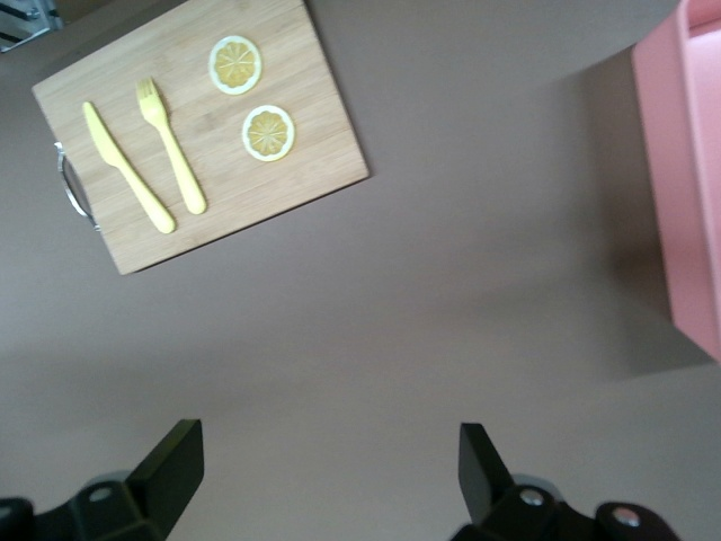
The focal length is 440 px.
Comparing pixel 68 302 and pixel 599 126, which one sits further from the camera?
pixel 68 302

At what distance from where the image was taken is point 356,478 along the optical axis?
565 mm

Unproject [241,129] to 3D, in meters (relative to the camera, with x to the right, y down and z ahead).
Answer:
(-0.134, -0.158, 0.478)

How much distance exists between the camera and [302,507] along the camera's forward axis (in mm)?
586

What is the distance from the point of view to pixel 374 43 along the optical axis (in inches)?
17.92

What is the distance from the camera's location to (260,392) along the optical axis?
559mm

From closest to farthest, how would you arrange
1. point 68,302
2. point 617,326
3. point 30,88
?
point 617,326 < point 30,88 < point 68,302

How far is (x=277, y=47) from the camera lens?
45.5cm

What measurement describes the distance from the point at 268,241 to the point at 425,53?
0.879 ft

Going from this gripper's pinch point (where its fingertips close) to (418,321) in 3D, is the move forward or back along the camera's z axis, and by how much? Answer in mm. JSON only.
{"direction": "forward", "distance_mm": 346}

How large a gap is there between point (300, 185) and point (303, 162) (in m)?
0.03

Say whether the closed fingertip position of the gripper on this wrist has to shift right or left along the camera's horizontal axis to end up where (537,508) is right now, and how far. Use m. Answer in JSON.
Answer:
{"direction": "right", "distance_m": 0.051}

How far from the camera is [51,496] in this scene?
0.64 m

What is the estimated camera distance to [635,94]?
16.96 inches

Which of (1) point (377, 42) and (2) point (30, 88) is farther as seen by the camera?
(2) point (30, 88)

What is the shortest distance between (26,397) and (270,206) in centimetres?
46.6

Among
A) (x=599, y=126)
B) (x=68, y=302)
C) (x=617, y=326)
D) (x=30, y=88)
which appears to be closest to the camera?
(x=599, y=126)

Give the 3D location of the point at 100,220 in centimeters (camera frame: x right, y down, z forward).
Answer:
(-31.8, -6.3, 52.4)

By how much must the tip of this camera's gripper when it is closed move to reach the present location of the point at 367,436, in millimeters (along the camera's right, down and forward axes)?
(16, 148, 386)

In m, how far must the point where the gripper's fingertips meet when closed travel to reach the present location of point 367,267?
0.35

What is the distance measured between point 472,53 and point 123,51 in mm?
380

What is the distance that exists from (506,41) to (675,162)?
19.8cm

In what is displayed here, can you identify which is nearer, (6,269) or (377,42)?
(377,42)

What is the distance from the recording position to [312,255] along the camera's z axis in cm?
51.2

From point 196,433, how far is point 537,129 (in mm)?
436

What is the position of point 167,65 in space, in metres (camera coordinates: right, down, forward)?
(-0.215, -0.227, 0.475)

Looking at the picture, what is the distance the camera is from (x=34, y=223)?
21.79 inches
